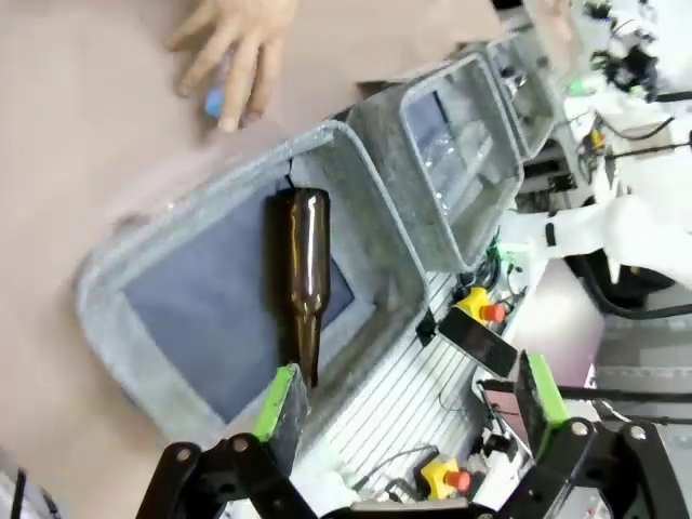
Question: Work out how far point (396, 62) is from the camera's viewpoint. Measure in centimetres. A rough figure will do.
Answer: 54 cm.

Question: Depth to point (652, 466), please. Measure in centimetres. A rough figure will do.
Answer: 6 cm.

Question: please estimate depth for point (133, 458)
Measure in centimetres. A rough figure will do.
Answer: 28 cm.

Question: Please report the distance between the lens and point (306, 327). Measure in centimetres. A rough figure will do.
Answer: 36 cm.

Question: So which is further, point (456, 237) or point (469, 488)?
Answer: Point (469, 488).

Question: what is distance between point (456, 237) and point (396, 62)
Measure in centimetres. A rough figure will do.
Answer: 28 cm.

Question: distance camera point (546, 417)
Measure in centimetres. A rough figure will do.
Answer: 9 cm.

Question: What's the as-the-crow-flies distance from point (306, 327) to point (546, 417) (centimetres)? A rough figure will do.
Answer: 28 cm.

